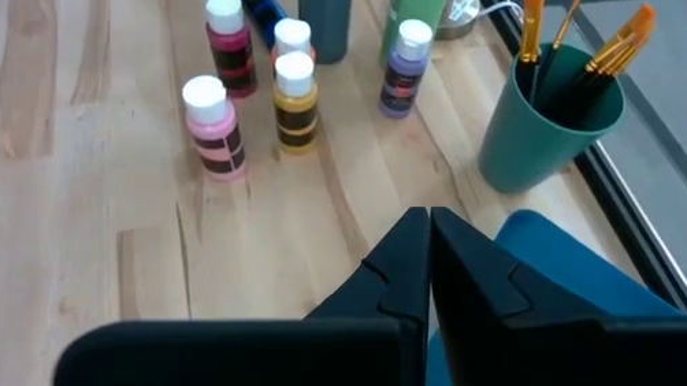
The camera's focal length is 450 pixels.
[request] Confirm or deny: the white cap @ column 204, row 95 is wider than 6.5 centimeters.
(a) Yes (b) No
[reply] (b) No
[request] At what distance from the camera does the bottle @ column 320, row 4 appear?
(a) 38.7 centimeters (b) 158.4 centimeters (c) 61.9 centimeters (d) 99.0 centimeters
[reply] (a) 38.7 centimeters
